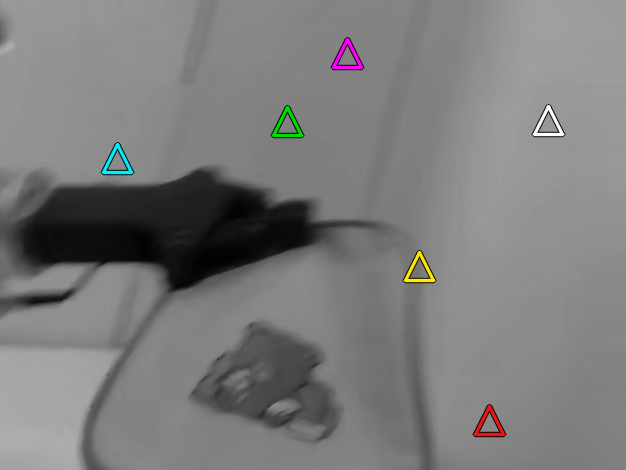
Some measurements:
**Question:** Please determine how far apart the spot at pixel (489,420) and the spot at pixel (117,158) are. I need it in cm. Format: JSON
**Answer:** {"result_cm": 62.1}

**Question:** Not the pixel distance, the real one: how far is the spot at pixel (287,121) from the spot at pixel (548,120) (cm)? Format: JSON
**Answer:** {"result_cm": 35.4}

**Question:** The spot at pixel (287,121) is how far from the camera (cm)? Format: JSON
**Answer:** {"result_cm": 84.3}

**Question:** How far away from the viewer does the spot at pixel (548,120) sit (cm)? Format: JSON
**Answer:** {"result_cm": 65.0}

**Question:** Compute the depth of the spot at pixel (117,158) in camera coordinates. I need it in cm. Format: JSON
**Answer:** {"result_cm": 87.8}

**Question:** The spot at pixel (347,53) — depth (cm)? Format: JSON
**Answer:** {"result_cm": 82.8}

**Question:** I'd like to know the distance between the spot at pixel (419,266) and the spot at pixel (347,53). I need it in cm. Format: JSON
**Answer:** {"result_cm": 31.3}

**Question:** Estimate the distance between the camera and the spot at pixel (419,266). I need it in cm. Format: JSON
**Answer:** {"result_cm": 78.2}

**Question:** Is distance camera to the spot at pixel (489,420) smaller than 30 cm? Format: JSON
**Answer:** {"result": false}

